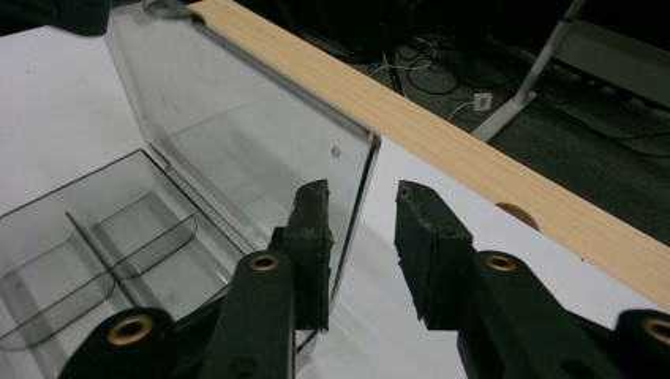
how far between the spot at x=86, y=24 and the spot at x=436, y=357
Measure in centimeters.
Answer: 26.2 cm
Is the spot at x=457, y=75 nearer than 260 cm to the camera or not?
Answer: Yes
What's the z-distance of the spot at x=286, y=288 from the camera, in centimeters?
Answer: 6.3 cm
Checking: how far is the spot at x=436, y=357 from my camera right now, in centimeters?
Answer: 21.6 cm
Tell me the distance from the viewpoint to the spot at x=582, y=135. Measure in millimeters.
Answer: 1441 mm
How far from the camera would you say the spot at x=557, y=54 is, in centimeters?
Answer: 132.8 cm
